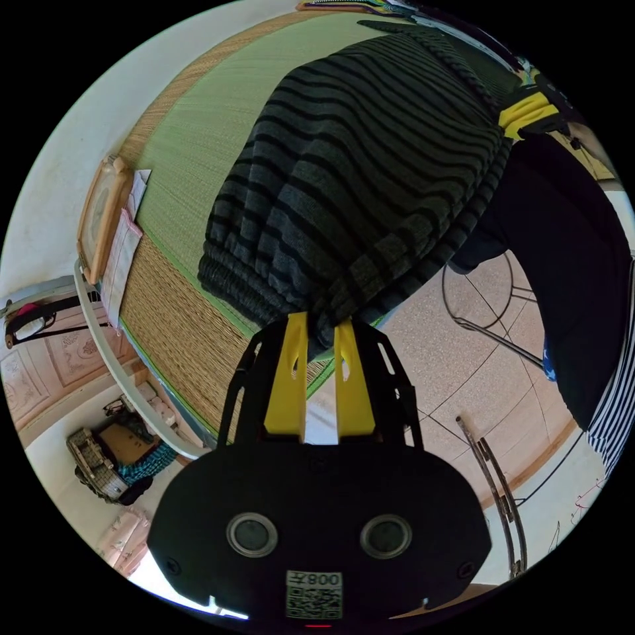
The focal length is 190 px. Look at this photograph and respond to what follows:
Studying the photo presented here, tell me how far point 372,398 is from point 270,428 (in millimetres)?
43

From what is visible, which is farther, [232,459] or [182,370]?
[182,370]

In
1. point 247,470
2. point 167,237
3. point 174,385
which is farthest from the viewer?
point 174,385

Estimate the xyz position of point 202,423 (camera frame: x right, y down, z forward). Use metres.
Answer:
(-0.249, 0.210, 0.313)

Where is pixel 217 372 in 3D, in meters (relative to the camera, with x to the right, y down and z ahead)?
(-0.174, 0.081, 0.282)

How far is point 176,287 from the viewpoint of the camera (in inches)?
10.20

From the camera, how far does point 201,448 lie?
30.3cm

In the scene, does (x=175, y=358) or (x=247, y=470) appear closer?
(x=247, y=470)

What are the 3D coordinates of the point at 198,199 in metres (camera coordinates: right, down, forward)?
(-0.190, -0.195, 0.213)

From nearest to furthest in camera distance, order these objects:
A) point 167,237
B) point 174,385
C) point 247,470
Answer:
point 247,470 < point 167,237 < point 174,385

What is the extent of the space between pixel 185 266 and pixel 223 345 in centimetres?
14.4

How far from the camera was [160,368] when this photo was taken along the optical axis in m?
0.313

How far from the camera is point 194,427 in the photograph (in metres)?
0.330

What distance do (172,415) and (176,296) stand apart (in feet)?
1.034

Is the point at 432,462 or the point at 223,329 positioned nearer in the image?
the point at 432,462

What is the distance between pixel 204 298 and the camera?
0.253 metres

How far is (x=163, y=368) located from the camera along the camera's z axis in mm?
312

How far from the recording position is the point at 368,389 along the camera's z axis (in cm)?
7.6

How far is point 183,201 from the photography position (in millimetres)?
217

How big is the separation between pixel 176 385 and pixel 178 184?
1.297 feet

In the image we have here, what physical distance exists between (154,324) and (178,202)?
240 millimetres

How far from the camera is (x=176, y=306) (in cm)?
26.8
